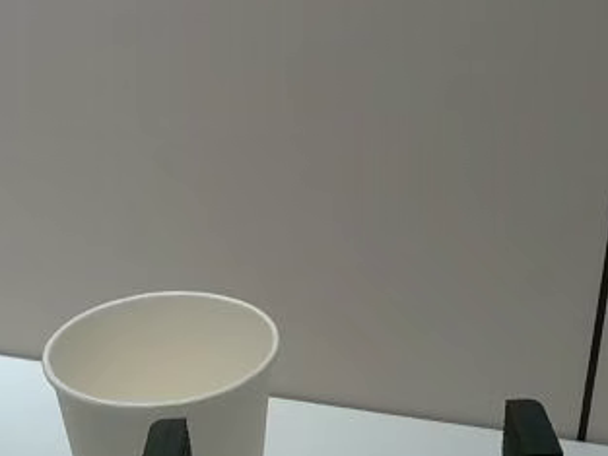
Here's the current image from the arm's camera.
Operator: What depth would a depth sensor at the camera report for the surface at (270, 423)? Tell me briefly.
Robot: Depth: 45.3 centimetres.
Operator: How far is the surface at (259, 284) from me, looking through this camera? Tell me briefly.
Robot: Roughly 44.8 centimetres from the viewpoint.
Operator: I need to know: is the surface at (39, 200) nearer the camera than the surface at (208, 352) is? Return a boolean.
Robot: False
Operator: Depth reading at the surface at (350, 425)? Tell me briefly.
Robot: About 44.9 centimetres from the camera.
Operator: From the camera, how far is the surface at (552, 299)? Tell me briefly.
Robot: It's about 40.1 centimetres away.
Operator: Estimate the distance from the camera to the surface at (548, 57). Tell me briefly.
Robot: The camera is 35.3 centimetres from the surface at (548, 57).
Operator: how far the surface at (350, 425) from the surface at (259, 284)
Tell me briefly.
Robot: Straight line: 9.8 centimetres.
